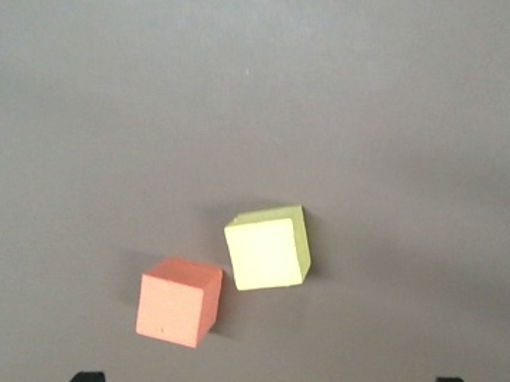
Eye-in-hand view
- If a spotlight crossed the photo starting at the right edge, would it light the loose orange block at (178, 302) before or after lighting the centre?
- after
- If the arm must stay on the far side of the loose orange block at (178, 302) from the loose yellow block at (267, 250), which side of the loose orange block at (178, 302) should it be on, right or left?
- left
